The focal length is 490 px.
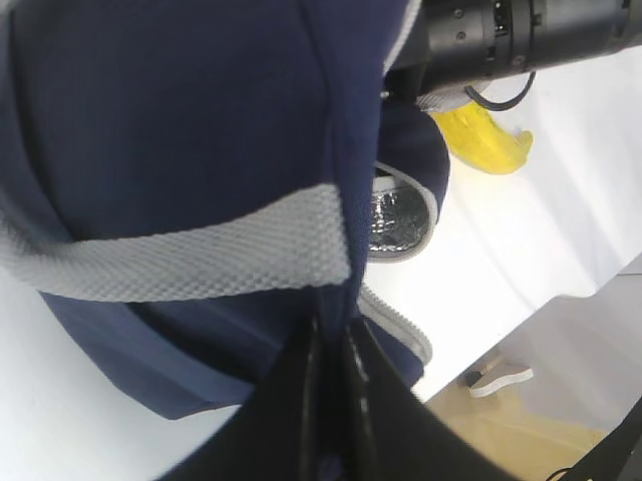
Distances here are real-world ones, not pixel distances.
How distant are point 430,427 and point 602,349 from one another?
4.052 ft

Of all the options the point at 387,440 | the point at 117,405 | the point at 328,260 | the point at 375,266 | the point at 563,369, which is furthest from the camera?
the point at 563,369

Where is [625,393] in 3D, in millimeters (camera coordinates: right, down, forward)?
(684, 381, 1118)

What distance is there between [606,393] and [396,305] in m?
1.063

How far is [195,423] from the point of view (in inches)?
10.95

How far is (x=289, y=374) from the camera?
0.089m

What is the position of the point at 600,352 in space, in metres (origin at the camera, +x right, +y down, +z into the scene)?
(0.630, 0.290, 1.125)

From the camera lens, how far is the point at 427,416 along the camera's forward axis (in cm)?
7.7

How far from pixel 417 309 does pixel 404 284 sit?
0.073 ft

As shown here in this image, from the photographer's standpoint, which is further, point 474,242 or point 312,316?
point 474,242

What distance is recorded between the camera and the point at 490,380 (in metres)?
1.350

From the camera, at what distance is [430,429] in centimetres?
7.3

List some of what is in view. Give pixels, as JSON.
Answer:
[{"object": "grey strap", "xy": [190, 256]}]

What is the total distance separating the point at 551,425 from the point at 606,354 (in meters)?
0.379

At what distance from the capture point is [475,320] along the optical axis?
40.0cm

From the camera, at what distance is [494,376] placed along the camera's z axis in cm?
135.4

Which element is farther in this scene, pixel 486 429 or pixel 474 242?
pixel 486 429

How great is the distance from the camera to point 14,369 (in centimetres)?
23.8
